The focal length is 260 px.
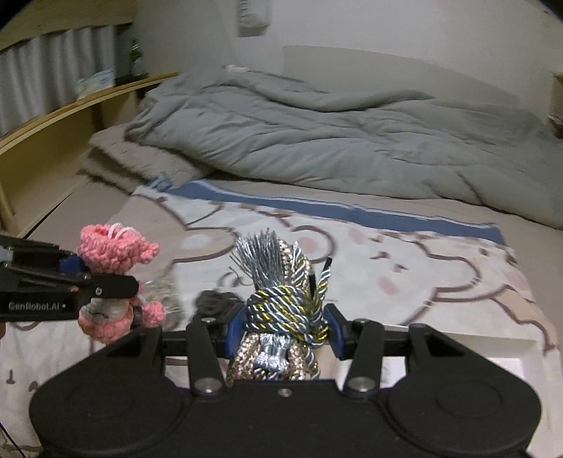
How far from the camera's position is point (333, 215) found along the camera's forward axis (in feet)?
1.895

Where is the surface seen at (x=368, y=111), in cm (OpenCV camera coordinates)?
(30.4, -49.7, 85.8)

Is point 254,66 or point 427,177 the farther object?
point 254,66

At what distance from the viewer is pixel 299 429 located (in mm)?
43

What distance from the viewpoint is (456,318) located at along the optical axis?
0.350 meters

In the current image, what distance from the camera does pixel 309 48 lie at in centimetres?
91.1

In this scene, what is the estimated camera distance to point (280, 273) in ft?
0.417

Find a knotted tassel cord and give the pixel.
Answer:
[287,302]

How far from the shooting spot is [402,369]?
284 mm

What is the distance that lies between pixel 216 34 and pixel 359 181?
1029mm

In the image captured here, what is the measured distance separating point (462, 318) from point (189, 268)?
19.13 inches

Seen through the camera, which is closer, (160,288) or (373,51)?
(160,288)

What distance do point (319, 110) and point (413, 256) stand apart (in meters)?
0.670

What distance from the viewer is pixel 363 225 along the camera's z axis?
550 mm

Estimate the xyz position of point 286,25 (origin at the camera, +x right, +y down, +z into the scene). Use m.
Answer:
(-0.006, -0.974, 0.860)

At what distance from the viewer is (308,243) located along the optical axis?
498mm

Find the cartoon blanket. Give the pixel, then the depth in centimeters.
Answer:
[404, 267], 45.0 centimeters

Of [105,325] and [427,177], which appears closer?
[105,325]

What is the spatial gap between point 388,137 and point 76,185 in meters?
1.080
